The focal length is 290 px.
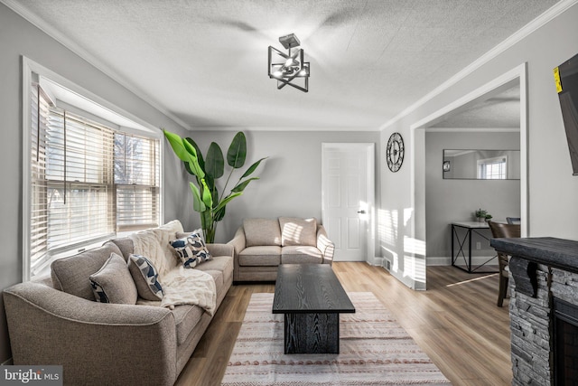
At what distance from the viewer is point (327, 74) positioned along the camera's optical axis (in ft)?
9.12

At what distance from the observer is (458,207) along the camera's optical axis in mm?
4980

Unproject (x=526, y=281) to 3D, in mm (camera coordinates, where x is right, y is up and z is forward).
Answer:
(1355, -504, 1634)

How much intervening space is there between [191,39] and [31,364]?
2329 mm

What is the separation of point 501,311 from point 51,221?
442 centimetres

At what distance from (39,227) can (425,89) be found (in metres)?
3.80

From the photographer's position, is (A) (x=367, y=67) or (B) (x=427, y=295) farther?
(B) (x=427, y=295)

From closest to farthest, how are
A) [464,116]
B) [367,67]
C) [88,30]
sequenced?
[88,30] < [367,67] < [464,116]

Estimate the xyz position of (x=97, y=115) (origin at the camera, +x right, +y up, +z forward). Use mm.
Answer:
(-1937, 788, 2910)

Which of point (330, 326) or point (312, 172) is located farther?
point (312, 172)

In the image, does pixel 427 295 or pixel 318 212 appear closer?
pixel 427 295

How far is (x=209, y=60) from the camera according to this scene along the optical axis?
8.13 feet

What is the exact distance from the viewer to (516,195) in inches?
195

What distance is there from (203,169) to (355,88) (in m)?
2.68

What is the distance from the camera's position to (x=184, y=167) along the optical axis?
15.9ft

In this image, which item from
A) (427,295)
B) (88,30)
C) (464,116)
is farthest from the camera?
(464,116)

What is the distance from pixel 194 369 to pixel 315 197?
11.2ft

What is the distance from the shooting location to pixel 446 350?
7.54 ft

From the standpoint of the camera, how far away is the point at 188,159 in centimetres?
389

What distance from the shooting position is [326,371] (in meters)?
1.99

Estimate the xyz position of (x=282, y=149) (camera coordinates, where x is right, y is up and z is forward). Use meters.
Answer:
(-0.12, 0.76, 5.03)

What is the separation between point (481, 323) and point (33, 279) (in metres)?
3.74

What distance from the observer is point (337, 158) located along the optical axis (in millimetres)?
5188
